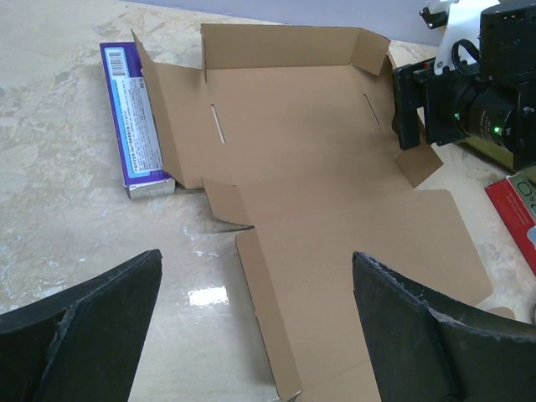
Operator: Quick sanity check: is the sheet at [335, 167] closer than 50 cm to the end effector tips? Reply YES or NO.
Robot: YES
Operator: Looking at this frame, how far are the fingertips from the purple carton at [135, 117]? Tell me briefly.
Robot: Close to 27.4 cm.
